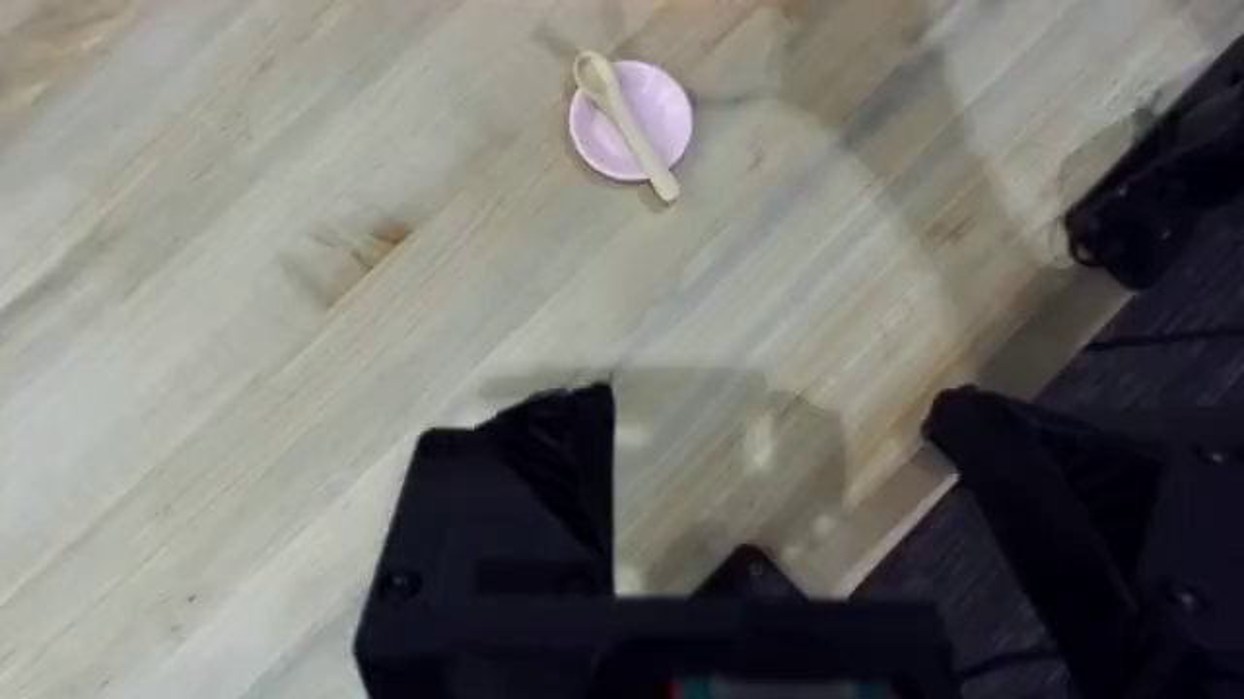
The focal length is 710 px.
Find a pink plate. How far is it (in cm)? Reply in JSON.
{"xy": [657, 99], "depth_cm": 45.9}
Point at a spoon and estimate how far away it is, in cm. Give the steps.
Pixel: (593, 68)
Edge pixels: (579, 54), (679, 190)
Size in the image = √((679 − 579)² + (190 − 54)²) = 169 px
Physical size ≈ 11.2 cm
Distance from the camera = focal length × physical size ÷ size in the image = 710 × 11.2 ÷ 169 = 47.1 cm
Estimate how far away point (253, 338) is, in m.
0.440
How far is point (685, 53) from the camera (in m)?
0.470
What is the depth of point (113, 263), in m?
0.439
